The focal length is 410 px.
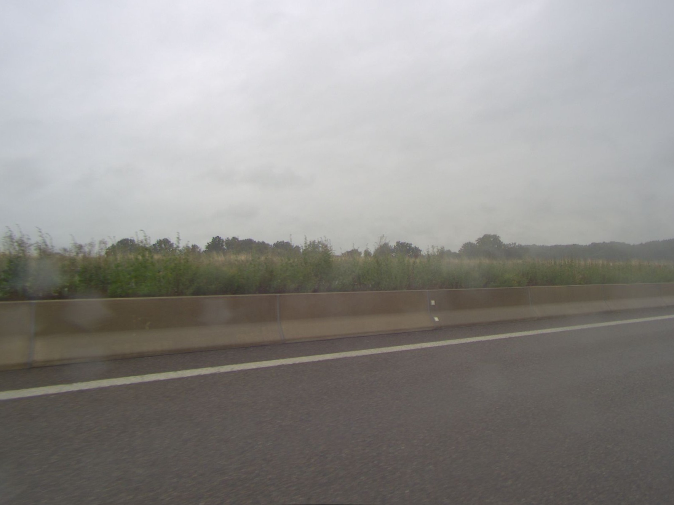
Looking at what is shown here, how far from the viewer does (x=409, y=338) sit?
24.7 feet

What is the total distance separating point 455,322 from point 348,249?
2804mm

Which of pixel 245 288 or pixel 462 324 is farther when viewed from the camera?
pixel 462 324

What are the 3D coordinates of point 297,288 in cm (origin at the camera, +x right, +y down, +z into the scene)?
(-76, 66, 794)

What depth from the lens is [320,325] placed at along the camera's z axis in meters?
7.55

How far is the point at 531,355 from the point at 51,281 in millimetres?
7467

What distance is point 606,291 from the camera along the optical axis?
41.9 ft

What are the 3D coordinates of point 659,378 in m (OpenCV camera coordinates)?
(4.12, 1.54, 5.37)

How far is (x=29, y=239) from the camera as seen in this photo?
20.9 ft

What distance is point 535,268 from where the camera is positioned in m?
12.4

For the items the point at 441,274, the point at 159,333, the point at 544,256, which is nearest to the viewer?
the point at 159,333

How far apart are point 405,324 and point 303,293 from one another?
7.53 ft

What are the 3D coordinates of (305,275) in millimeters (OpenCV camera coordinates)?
(-623, 430, 8167)

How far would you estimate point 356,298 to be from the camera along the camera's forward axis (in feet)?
26.3

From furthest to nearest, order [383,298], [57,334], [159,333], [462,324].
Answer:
1. [462,324]
2. [383,298]
3. [159,333]
4. [57,334]

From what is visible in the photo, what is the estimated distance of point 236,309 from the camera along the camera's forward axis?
6.88 m

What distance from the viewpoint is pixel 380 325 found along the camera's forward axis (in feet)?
26.6

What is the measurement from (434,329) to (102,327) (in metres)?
5.98

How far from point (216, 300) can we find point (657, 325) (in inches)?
382

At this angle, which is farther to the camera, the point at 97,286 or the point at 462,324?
the point at 462,324

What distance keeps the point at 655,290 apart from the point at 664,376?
11259mm

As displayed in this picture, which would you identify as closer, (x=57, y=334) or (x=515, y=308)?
(x=57, y=334)

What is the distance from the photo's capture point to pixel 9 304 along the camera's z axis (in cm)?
533
